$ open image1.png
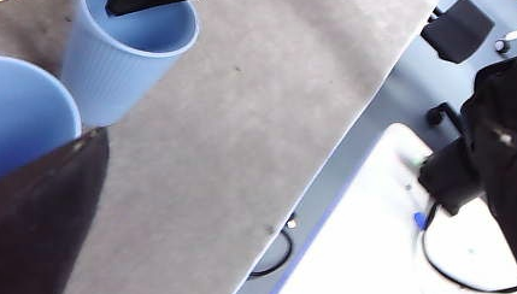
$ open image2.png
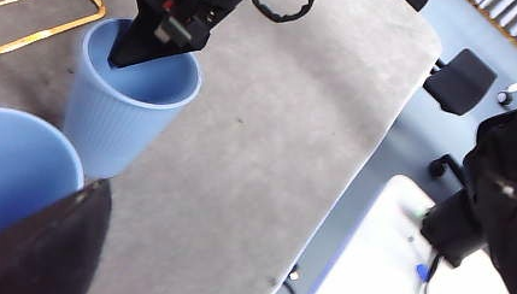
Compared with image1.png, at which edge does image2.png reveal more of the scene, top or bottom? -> Top
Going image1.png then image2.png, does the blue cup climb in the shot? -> No
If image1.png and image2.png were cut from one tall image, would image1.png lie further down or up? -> Down
